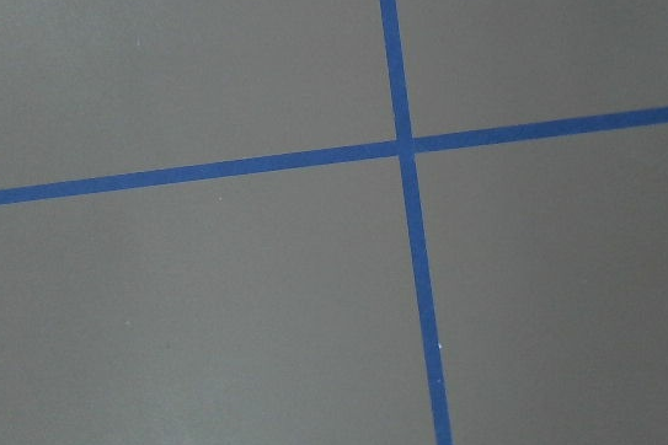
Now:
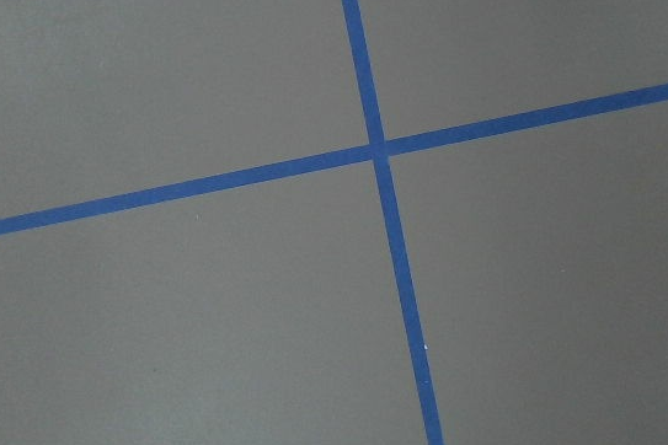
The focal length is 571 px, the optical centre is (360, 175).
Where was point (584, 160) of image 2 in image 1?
[612, 171]
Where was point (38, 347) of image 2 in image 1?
[57, 315]
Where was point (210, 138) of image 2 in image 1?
[240, 122]
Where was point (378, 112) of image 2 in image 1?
[408, 108]
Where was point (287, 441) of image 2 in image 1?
[293, 428]
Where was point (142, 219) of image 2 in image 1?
[167, 197]
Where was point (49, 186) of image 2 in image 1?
[80, 158]
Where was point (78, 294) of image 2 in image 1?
[99, 266]
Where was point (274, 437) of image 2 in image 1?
[281, 422]
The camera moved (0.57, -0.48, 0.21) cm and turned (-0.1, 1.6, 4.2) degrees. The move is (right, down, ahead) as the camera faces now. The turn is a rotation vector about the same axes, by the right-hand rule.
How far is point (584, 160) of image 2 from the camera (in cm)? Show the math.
In image 1: (612, 171)
Lens distortion: small
Corrected for the turn = (612, 171) rotated by (0.1, -1.6, -4.2) degrees = (592, 152)
Disparity in x = 592 - 584 = 8 px, too small to triangulate
Estimated depth ≈ 35.5 cm
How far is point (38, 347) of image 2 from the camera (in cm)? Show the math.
In image 1: (57, 315)
Lens distortion: small
Corrected for the turn = (57, 315) rotated by (0.1, -1.6, -4.2) degrees = (48, 339)
Disparity in x = 48 - 38 = 10 px
Pixels from centre = 48 - 360 = -312 px
Depth = (focal length * move right - pixels from centre * move ahead) / disparity = (571 * 0.57 - (-312) * 0.21) / 10 = (325.47 - (-65.52)) / 10 = 390.99 / 10 = 39.1 cm
